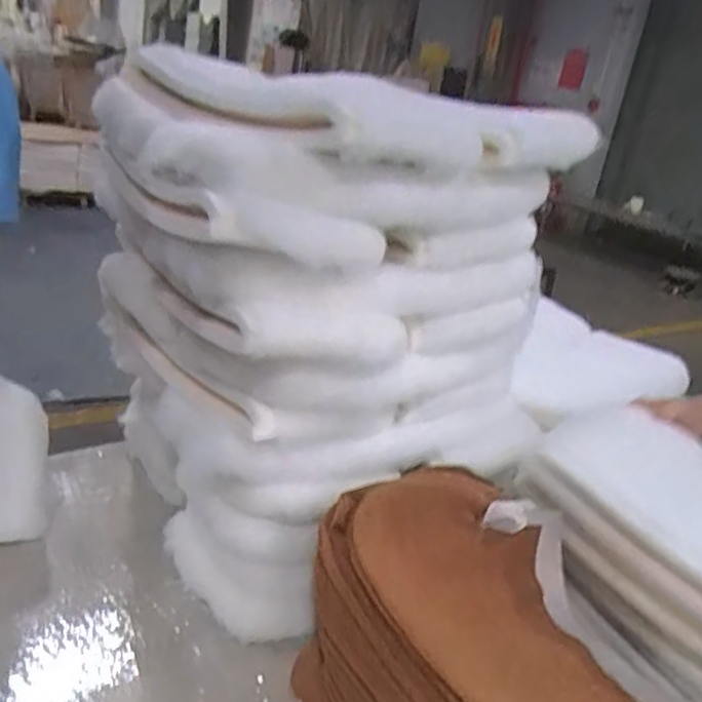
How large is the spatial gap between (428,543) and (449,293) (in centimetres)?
28.1

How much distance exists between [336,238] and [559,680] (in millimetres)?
486

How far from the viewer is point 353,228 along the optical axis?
2.218 feet

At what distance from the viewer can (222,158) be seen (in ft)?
2.044

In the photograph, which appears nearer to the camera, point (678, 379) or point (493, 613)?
point (493, 613)

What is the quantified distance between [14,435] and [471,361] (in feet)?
1.964

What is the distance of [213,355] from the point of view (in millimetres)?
728

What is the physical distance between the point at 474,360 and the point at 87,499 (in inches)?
23.88

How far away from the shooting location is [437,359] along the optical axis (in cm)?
82.3

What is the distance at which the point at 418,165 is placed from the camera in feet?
2.273

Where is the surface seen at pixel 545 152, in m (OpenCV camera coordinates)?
(0.225, -0.230, 0.794)

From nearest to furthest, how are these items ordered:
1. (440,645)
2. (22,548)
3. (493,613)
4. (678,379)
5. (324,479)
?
(440,645)
(493,613)
(324,479)
(22,548)
(678,379)

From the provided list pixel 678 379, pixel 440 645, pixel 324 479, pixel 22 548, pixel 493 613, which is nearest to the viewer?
pixel 440 645

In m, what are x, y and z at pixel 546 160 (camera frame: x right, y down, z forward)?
(0.227, -0.221, 0.798)

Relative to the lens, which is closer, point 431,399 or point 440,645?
point 440,645

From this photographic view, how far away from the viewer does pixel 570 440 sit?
0.820 metres

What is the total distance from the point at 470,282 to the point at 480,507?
26.0 centimetres

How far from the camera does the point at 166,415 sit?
0.824 m

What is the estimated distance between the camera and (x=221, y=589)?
826 millimetres

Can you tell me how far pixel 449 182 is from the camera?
728 millimetres

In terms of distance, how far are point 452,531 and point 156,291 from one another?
0.445m

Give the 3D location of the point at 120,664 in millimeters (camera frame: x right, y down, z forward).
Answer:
(-255, 347, 759)

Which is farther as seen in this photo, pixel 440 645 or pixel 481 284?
pixel 481 284
